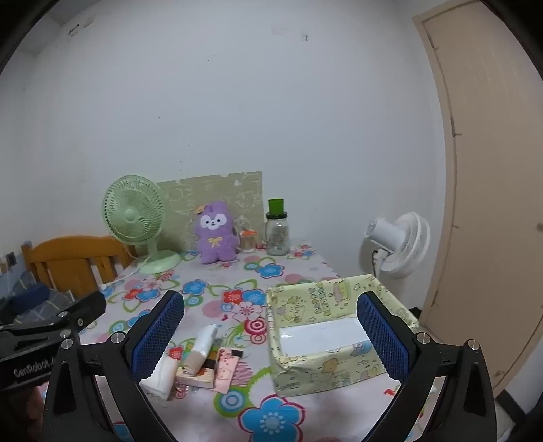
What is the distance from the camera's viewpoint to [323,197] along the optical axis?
32.34 inches

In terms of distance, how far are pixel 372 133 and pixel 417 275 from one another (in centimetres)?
87.3

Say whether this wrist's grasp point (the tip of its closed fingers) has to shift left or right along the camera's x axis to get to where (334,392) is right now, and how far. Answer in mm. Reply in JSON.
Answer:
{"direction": "right", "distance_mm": 88}

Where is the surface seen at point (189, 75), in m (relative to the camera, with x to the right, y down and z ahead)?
(-0.314, -0.615, 0.603)

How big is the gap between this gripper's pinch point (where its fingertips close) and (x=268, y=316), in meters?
0.156

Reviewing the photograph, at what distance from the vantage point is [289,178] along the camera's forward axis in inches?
30.79

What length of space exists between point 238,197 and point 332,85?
621 millimetres

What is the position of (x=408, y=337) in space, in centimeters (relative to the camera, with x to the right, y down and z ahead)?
(5.6, 4.2, 6.3)

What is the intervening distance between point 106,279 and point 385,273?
1226mm

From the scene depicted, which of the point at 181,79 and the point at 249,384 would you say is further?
the point at 181,79

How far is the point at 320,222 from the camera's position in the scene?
850mm

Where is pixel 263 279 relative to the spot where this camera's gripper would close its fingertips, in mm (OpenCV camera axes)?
(-18, 89, 431)

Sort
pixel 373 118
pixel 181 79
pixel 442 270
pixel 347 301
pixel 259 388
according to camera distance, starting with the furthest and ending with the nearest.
pixel 442 270, pixel 373 118, pixel 181 79, pixel 347 301, pixel 259 388

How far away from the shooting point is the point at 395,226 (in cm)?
73.8

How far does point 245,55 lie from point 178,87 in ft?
0.967

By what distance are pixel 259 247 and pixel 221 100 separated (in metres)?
0.587

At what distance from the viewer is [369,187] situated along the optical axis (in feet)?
2.744

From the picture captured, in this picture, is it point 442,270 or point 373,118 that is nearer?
point 373,118

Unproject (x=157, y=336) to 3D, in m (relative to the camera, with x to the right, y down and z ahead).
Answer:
(-0.050, 0.045, 0.075)

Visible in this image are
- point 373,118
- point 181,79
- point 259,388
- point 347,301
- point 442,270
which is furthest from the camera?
point 442,270

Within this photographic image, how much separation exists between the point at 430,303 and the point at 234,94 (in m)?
1.594

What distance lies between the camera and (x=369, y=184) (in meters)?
0.833

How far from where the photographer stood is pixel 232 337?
1.152ft

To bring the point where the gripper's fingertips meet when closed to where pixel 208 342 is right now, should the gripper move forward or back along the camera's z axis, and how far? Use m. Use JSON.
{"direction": "forward", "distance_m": 0.145}

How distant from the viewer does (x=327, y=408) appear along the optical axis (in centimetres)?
19.6

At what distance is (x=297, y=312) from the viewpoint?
13.51 inches

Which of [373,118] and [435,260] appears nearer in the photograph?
[373,118]
